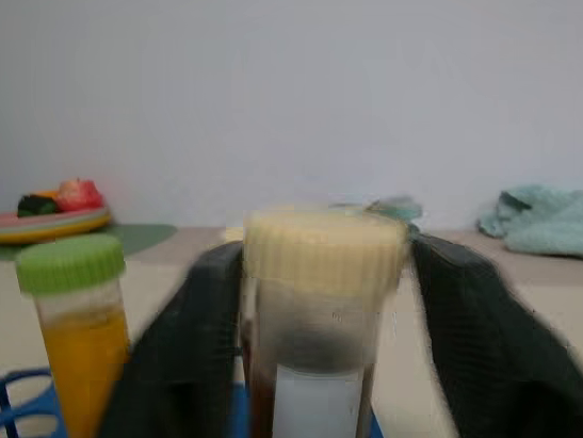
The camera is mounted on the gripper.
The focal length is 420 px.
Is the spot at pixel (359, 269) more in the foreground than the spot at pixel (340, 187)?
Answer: yes
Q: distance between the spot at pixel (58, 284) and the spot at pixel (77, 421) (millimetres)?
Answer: roughly 54mm
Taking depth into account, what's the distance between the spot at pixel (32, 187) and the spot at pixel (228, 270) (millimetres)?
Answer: Estimated: 909mm.
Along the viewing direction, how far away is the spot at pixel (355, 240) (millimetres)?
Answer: Roughly 84mm from the viewpoint.
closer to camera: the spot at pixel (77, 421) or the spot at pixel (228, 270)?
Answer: It looks like the spot at pixel (228, 270) is nearer.
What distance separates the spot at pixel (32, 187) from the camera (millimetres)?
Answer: That's 838mm.
